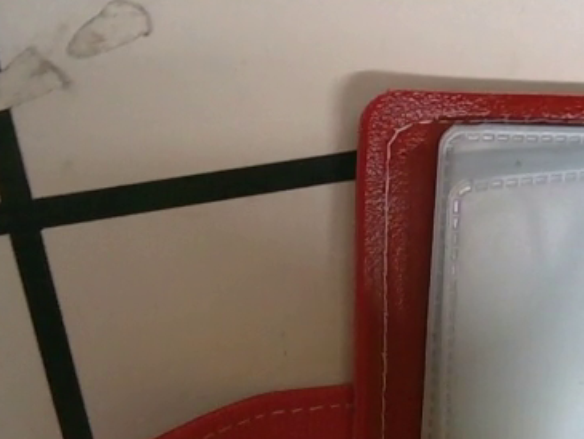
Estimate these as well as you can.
(1) please estimate depth for the spot at (320, 80)
Report lengths in m. A rough figure will do.
Solution: 0.09 m
(2) What's the depth to the spot at (562, 263) in m? A rough figure will do.
Solution: 0.09 m
(3) The spot at (464, 180) — depth in m? A rough figure will do.
Solution: 0.08 m
(4) Where along the depth axis is the spot at (540, 337), counting from the camera in m? A rough figure will do.
Solution: 0.09 m
(5) What depth does the camera see the spot at (266, 108) at in m? A rough figure will do.
Solution: 0.09 m
